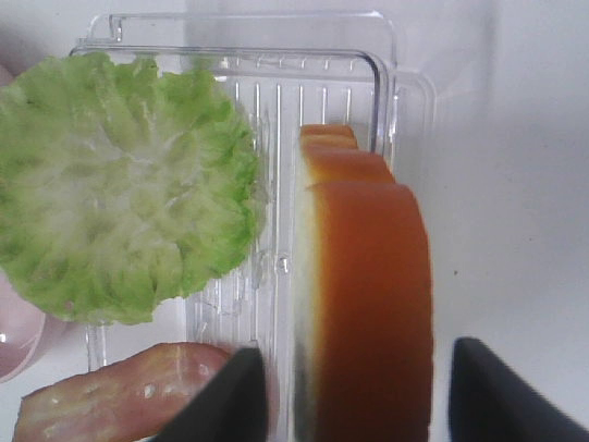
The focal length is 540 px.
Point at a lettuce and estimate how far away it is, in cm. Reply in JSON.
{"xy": [129, 162], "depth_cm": 22.3}
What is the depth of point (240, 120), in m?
0.231
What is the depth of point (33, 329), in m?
0.335
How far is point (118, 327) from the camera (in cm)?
31.4
